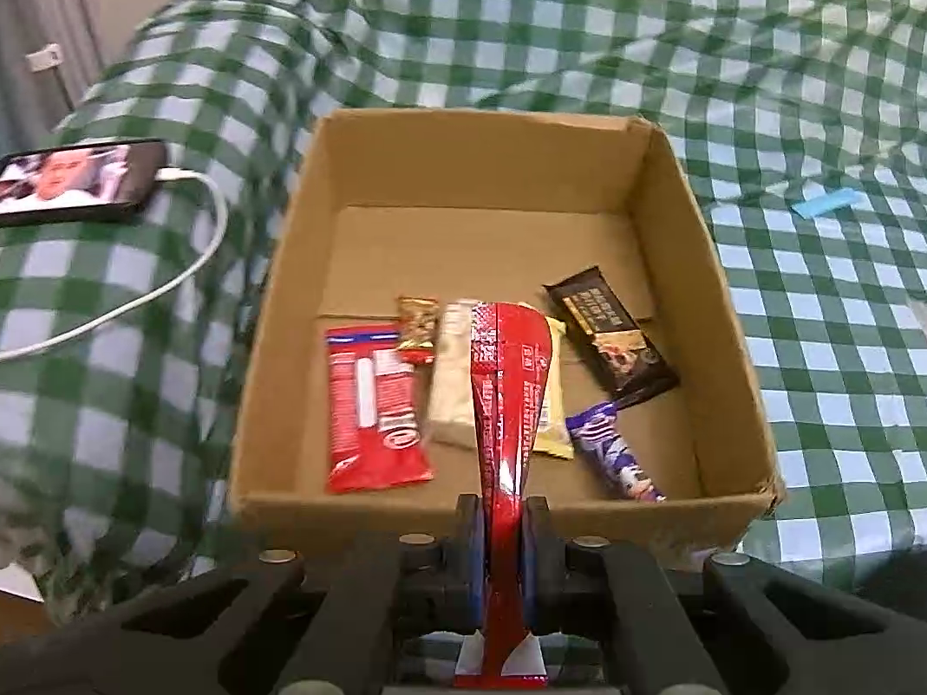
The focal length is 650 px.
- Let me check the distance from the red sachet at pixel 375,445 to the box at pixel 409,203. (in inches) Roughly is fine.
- ~10 in.
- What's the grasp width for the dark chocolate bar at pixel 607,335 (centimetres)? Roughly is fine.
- ~5 cm.
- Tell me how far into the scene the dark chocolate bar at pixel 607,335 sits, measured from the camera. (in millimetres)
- ~453 mm.
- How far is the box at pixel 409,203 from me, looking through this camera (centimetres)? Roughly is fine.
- ~55 cm.
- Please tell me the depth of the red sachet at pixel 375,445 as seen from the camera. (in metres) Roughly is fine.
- ~0.39 m.
